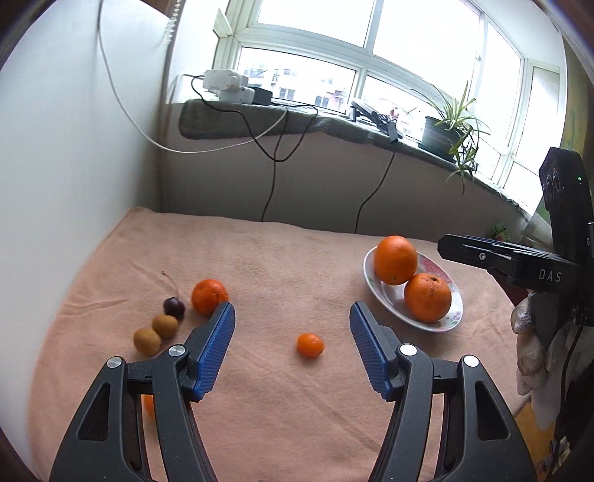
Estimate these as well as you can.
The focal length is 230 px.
### please estimate depth for pixel [459, 181]
Roughly 549 mm from the viewpoint.

### Is pixel [144, 185] farther from the camera than pixel [380, 260], or is it the other way around?
Pixel [144, 185] sits farther back.

### What depth does the camera see pixel [120, 214] at?
Approximately 307 mm.

